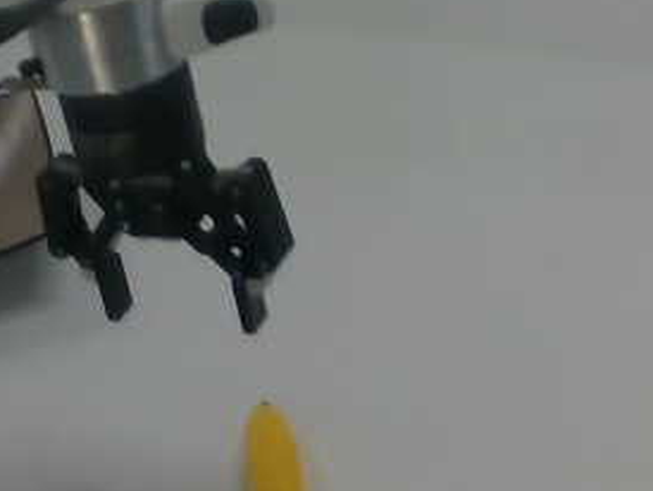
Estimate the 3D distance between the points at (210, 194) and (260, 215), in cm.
3.1
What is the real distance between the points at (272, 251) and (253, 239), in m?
0.013
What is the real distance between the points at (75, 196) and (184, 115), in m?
0.104
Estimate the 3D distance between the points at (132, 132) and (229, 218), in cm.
9.1
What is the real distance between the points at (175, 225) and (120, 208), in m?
0.033
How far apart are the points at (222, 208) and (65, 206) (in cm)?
9.6
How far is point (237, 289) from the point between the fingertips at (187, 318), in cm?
5.6
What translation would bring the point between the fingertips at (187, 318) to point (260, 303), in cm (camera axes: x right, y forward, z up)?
4.2, -3.9, 1.4
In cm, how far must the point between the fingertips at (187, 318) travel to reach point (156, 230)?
6.9
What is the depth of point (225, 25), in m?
0.769
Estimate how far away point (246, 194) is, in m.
0.778
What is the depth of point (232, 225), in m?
0.817
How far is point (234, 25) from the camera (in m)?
0.771
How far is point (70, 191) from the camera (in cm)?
84.6
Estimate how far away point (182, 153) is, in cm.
78.3
